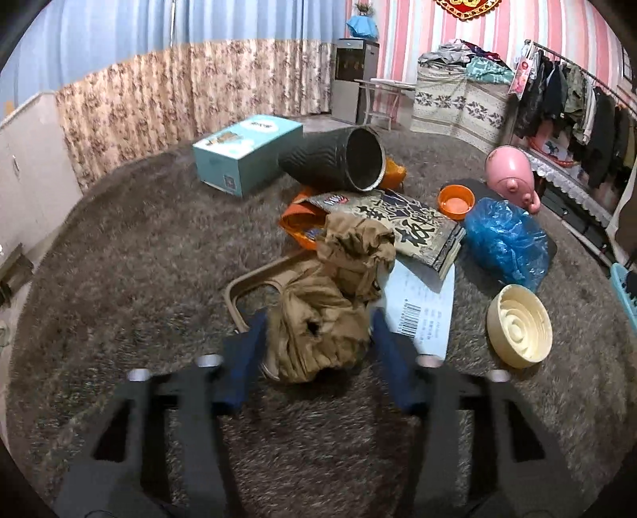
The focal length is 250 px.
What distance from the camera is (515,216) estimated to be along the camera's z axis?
0.143 meters

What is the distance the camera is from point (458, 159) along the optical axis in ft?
1.090

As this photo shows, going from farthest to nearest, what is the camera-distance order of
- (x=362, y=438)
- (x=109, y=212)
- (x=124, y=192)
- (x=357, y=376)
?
(x=124, y=192)
(x=109, y=212)
(x=357, y=376)
(x=362, y=438)

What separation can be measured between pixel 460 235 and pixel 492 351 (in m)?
0.089

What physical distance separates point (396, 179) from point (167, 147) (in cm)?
217.1

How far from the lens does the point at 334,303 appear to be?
110mm

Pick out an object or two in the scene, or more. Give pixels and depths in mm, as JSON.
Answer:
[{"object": "white label sheet", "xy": [426, 314], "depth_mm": 128}, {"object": "printed bag", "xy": [414, 222], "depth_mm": 161}, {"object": "dark tipped bin", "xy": [342, 159], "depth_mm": 174}, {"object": "cream ridged bowl", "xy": [520, 330], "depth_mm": 120}, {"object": "pink pig pot", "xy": [511, 175], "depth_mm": 226}, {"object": "crumpled brown paper bag", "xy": [330, 302], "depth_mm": 109}]

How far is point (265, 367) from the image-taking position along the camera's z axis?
0.355ft

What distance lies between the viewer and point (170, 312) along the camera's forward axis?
13.1cm

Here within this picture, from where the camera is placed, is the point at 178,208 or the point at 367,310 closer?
the point at 367,310

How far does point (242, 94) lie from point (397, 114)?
5.120 ft

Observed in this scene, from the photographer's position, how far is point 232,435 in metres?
0.085

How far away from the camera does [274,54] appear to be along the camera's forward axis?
1787 mm

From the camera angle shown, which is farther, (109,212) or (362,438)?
(109,212)

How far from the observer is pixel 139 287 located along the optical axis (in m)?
0.139

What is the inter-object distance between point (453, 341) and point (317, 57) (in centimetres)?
289.2

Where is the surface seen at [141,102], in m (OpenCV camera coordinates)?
(-1.385, -1.187, 1.276)

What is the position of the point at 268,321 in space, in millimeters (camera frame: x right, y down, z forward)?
(-22, 31, 106)
